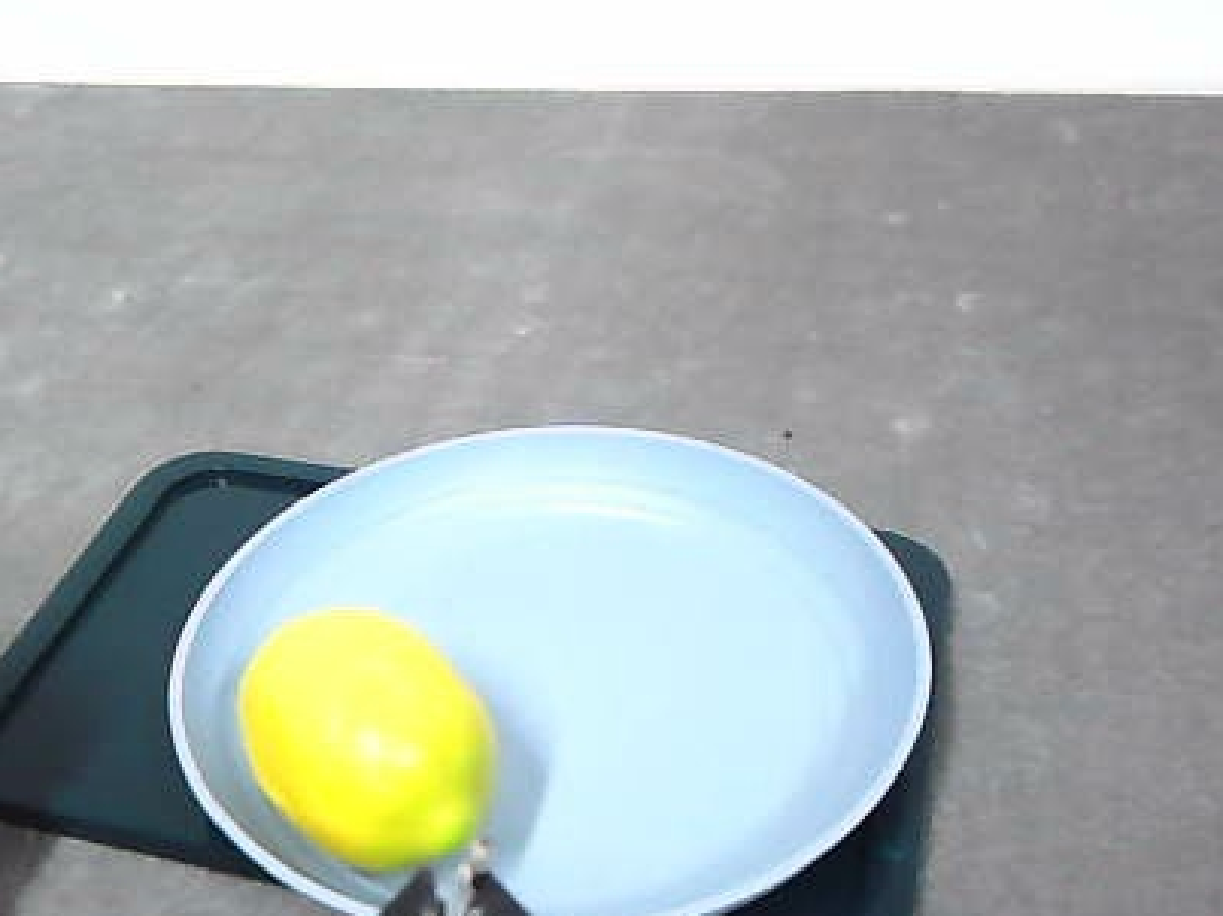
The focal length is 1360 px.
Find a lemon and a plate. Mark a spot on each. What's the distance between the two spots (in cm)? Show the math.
Lemon: pixel (362, 738), depth ≈ 30.6 cm
Plate: pixel (672, 644), depth ≈ 38.7 cm
Offset across the image ≈ 8.5 cm
Depth offset = 38.7 - 30.6 = 8.1 cm
Distance = sqrt(offset across the image^2 + depth offset^2) = sqrt(8.5^2 + 8.1^2) = 11.7 cm
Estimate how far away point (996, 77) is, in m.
0.651
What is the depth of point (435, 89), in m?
0.732
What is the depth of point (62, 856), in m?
0.369
